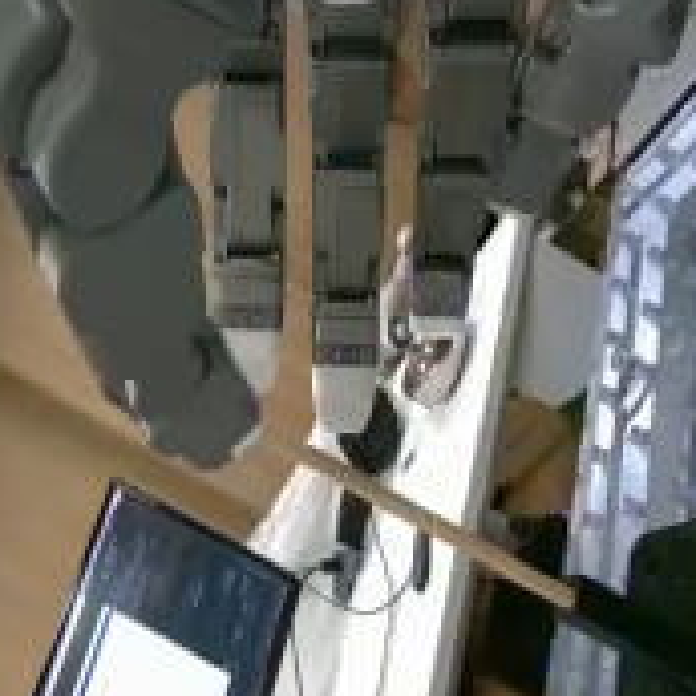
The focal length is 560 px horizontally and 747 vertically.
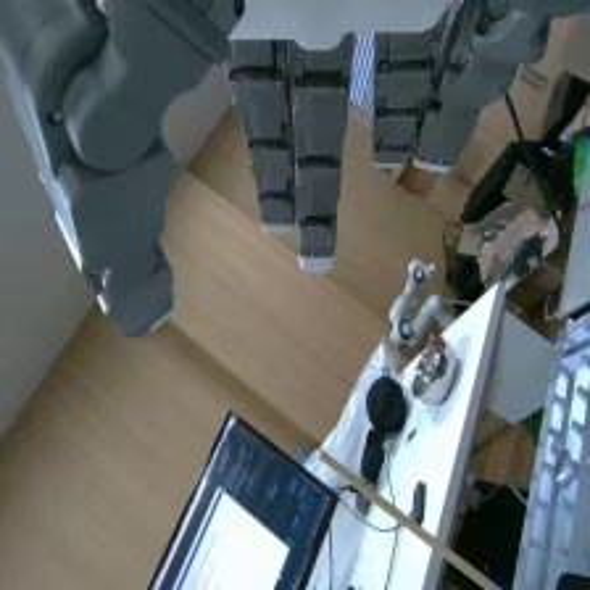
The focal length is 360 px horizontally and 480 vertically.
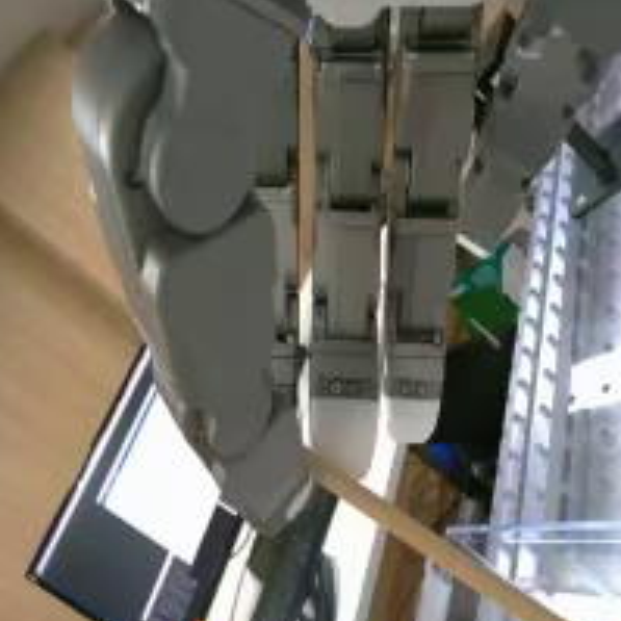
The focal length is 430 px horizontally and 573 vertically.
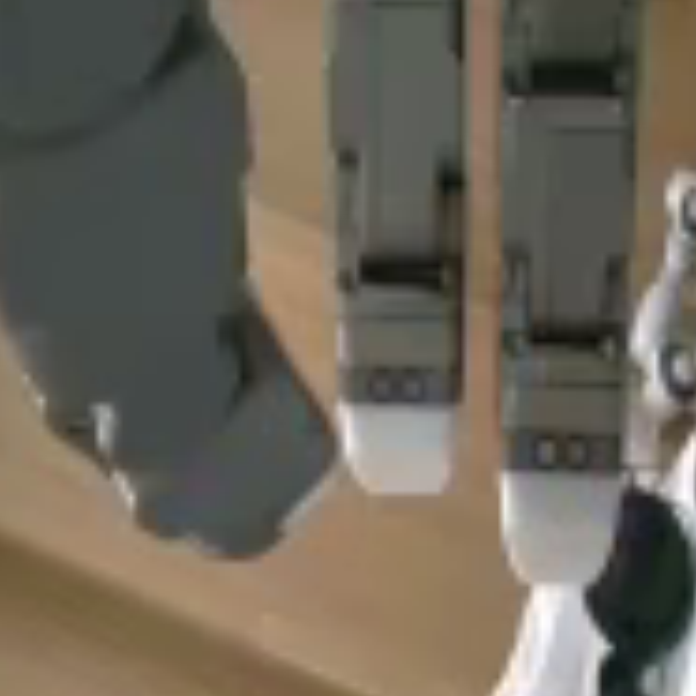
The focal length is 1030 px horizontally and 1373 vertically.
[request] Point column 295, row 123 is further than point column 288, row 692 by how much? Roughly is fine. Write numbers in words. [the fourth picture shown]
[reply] Four hundred eighty-one millimetres.
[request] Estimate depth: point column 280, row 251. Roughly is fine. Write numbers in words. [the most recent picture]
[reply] Two thousand seven hundred seventy-five millimetres.
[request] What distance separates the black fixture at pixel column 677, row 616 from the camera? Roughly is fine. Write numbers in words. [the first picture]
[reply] One hundred eighty-one millimetres.
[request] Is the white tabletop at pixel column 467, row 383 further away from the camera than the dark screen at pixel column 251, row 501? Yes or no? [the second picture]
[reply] No.
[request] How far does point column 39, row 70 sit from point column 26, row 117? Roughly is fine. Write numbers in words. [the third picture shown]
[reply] Two hundred fifty-nine millimetres.
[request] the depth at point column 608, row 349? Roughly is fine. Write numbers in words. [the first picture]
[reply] Two hundred ninety-two millimetres.
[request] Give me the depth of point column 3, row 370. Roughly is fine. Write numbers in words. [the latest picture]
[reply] Two thousand seven hundred one millimetres.
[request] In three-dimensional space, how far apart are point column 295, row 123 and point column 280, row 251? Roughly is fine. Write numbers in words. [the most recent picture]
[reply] Four hundred millimetres.
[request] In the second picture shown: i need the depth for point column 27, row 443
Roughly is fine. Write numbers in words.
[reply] Two thousand three hundred ninety-eight millimetres.
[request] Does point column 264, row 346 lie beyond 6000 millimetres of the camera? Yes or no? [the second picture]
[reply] No.
